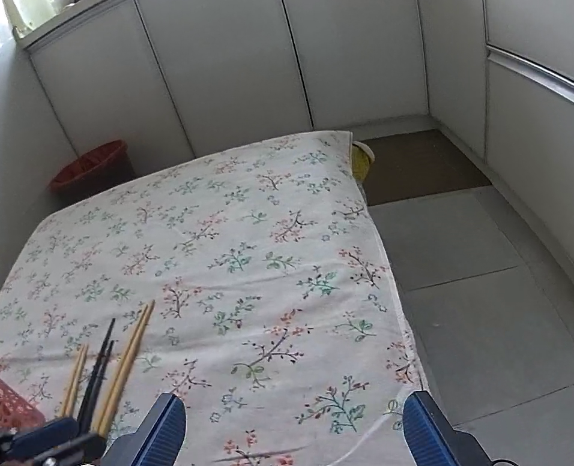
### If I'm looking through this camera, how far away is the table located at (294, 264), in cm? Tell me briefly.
The depth is 37.7cm.

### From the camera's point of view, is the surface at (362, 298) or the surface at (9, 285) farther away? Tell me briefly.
It would be the surface at (9, 285).

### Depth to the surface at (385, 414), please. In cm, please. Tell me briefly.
22.8cm or so.

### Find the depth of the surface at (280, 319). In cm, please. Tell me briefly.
The depth is 32.5cm.

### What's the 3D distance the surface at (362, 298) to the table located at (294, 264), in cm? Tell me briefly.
Around 8.6cm, point to point.

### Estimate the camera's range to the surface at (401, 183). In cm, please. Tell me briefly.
About 100.9cm.

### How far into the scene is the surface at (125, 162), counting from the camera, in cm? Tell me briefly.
About 99.2cm.

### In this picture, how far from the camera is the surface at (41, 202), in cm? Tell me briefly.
The depth is 91.0cm.

